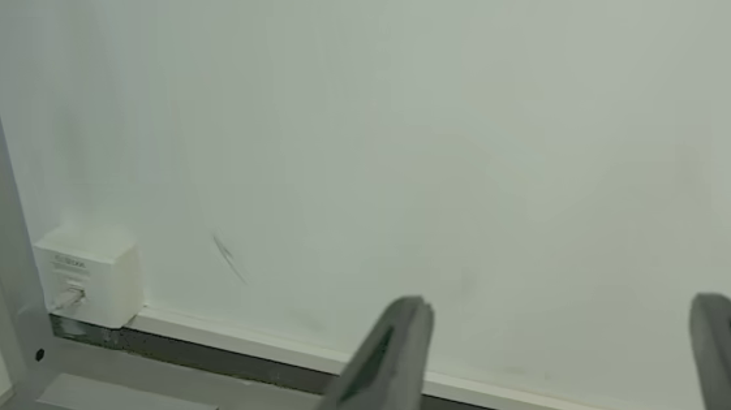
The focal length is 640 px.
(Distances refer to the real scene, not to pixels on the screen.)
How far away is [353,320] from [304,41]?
30.4cm

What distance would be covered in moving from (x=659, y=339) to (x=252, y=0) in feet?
1.688

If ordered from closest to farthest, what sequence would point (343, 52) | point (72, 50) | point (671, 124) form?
point (671, 124) < point (343, 52) < point (72, 50)

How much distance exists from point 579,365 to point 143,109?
518mm

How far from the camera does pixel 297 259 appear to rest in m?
0.727

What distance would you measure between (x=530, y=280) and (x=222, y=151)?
33.5 centimetres

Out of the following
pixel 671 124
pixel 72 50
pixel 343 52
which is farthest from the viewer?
pixel 72 50

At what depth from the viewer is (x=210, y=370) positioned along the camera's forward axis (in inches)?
32.56

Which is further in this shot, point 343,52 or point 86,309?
point 86,309

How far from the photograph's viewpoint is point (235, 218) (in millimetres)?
730

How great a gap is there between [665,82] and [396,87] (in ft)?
0.793

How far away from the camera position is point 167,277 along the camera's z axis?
0.797 metres

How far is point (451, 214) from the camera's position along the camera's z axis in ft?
2.106

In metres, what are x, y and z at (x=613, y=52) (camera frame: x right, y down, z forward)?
(0.209, -0.134, 0.524)

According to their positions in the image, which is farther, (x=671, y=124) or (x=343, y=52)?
(x=343, y=52)

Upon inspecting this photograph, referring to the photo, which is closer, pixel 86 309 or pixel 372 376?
pixel 372 376

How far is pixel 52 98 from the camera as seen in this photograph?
2.424 ft

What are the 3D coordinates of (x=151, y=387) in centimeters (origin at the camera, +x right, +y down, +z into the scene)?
(-24.0, 21.2, 80.3)

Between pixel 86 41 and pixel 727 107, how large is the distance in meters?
0.598

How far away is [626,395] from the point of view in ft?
2.186

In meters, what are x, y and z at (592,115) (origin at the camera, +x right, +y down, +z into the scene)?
(0.200, -0.083, 0.551)

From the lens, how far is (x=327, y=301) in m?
0.740

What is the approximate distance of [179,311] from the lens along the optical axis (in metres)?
0.815
